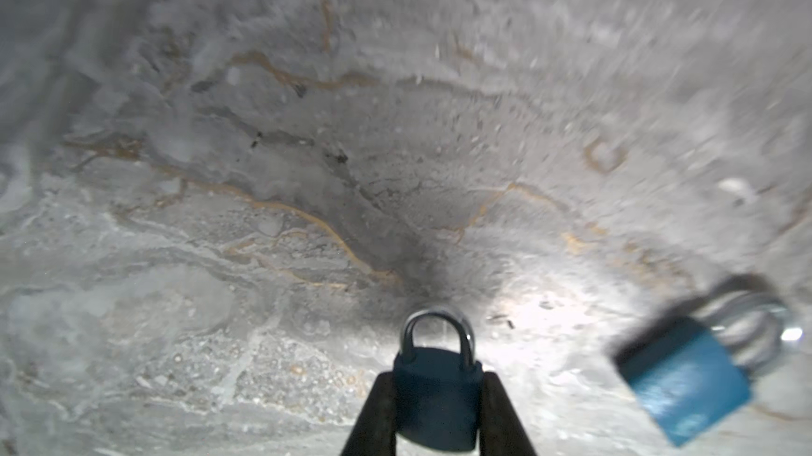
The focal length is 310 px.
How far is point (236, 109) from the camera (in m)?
0.10
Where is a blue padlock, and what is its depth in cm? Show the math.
Pixel: (689, 386)
Edges: (643, 406), (788, 308)
Apparent span = sqrt((788 - 643)**2 + (406 - 308)**2) = 175 px
True span ~ 6.3 cm
Distance = focal length * true span / apparent span = 310 * 6.3 / 175 = 11.2 cm
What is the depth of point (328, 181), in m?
0.11
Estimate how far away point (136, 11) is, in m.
0.10
